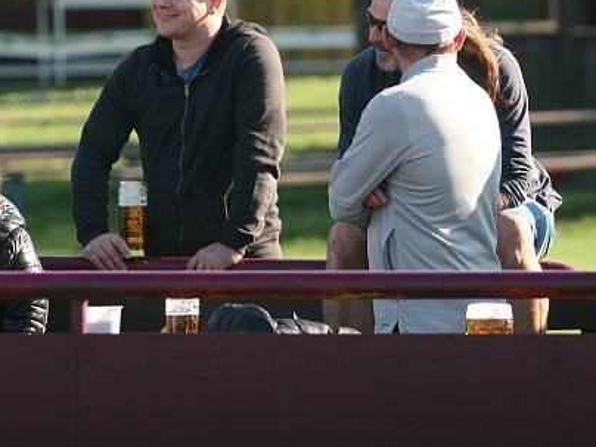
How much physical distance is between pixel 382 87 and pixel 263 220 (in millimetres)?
539

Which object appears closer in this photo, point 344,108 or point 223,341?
point 223,341

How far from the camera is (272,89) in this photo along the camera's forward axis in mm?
13621

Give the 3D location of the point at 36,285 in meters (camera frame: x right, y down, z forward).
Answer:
(-0.60, 0.14, 10.28)

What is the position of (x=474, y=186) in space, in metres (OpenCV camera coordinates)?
(0.45, -0.09, 11.59)

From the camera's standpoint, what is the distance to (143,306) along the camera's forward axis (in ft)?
43.3

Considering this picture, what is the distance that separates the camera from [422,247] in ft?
38.0

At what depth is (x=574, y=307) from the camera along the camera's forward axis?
41.8 ft

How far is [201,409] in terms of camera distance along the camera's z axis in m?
10.6

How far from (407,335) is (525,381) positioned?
0.98ft

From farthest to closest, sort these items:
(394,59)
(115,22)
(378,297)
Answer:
(115,22)
(394,59)
(378,297)

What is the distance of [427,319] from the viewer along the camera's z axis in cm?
1139

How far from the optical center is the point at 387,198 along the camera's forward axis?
38.4 feet

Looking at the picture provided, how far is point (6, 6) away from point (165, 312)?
46.4 m

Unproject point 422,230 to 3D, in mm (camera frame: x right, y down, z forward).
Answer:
(321, 19, 11609)

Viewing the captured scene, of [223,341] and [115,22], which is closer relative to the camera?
[223,341]

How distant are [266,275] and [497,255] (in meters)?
1.96

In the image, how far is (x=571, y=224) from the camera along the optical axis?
30846mm

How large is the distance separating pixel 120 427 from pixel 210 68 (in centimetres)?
320

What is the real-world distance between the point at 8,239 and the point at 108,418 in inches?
65.0

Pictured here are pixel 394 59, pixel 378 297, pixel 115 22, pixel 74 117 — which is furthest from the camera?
pixel 115 22

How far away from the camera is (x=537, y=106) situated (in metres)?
37.4
